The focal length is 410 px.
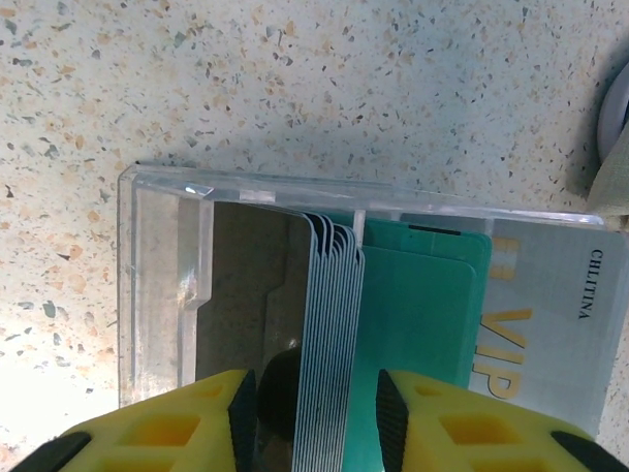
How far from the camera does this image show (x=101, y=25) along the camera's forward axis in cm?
10.8

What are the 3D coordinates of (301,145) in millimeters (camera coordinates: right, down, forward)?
(-5, -30, 136)

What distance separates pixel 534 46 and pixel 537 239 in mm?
110

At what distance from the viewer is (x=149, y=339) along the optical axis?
0.412ft

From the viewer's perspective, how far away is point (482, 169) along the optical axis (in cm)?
16.9

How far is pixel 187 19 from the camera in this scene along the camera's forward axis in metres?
0.115

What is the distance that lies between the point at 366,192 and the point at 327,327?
70 mm

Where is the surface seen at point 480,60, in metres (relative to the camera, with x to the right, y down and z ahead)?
(0.065, -0.069, 0.158)

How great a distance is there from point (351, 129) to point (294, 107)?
2.2 centimetres

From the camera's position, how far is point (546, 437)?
0.061 meters

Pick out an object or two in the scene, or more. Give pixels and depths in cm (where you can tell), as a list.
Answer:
- clear plastic box (165, 287)
- pale grey VIP card (558, 318): 10.1 cm

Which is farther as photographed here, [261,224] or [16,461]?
[16,461]

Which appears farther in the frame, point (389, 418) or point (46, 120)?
point (46, 120)

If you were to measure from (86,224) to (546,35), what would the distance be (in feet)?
0.620

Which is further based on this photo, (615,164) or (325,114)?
(615,164)

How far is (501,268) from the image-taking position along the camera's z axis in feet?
0.337

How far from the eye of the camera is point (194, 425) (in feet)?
0.226

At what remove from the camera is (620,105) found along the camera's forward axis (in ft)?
0.571
